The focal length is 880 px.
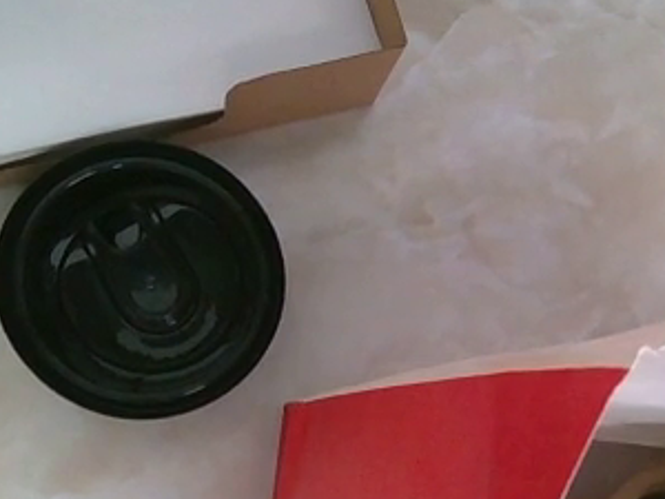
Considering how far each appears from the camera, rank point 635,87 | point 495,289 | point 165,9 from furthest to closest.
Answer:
1. point 635,87
2. point 495,289
3. point 165,9

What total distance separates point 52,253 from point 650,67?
25.5cm

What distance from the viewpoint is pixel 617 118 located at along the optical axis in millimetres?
371

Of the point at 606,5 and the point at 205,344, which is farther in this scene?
the point at 606,5

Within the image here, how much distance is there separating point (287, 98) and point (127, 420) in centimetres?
12.2

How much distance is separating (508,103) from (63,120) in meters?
0.171

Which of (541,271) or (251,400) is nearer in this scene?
(251,400)

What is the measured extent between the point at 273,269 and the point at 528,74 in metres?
0.146

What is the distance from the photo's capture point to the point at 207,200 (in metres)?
0.304

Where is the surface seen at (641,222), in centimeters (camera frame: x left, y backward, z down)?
(-13.2, -36.4, -1.2)

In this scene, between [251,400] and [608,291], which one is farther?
[608,291]

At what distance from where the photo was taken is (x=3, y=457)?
312mm

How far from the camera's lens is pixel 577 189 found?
1.188 ft

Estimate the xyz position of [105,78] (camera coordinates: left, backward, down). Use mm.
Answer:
(73, -311, -55)

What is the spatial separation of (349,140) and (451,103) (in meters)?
0.046

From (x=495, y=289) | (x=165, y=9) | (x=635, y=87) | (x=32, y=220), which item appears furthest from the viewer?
(x=635, y=87)

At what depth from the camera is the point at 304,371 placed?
332mm

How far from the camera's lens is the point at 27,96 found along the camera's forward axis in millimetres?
307

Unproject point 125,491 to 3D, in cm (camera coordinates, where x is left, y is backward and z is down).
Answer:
(7.3, -31.6, 8.6)

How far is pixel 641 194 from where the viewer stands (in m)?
0.366

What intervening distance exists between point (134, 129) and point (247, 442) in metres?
0.116

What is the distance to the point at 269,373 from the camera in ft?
1.083

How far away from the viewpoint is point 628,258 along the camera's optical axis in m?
0.360
